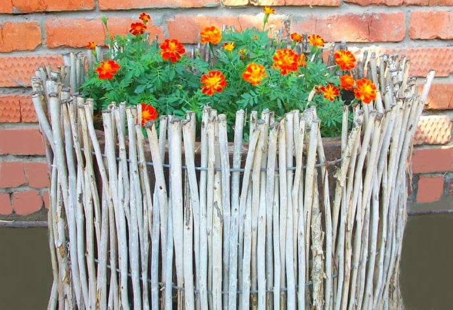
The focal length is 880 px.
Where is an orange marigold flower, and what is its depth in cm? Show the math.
Pixel: (285, 61)
Edges: (275, 52), (296, 70)
Apparent size = √((296 − 275)² + (70 − 52)²) = 28 px
Physical size ≈ 4.9 cm
Depth = focal length × physical size ÷ apparent size = 880 × 4.9 ÷ 28 = 154.0 cm
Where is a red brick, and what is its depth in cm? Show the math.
Pixel: (88, 30)
Edges: (46, 32), (158, 27)
Apparent size = √((158 − 46)² + (32 − 27)²) = 112 px
Physical size ≈ 25.3 cm
Depth = focal length × physical size ÷ apparent size = 880 × 25.3 ÷ 112 = 198.8 cm
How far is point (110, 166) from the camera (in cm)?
150.1
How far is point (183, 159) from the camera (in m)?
1.482
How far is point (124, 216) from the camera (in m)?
1.519
